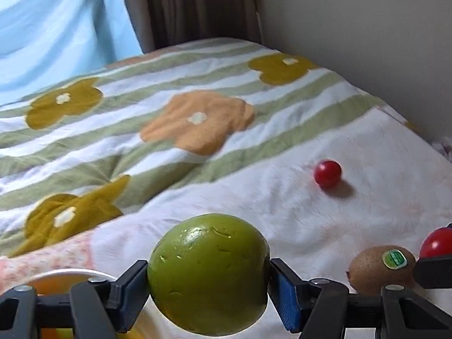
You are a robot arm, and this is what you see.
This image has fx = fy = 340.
the green apple est. width: 49 mm
distance the green apple at x=208, y=273 to the pale blue curtain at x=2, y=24: 1492 mm
the pale blue curtain camera depth: 1103 mm
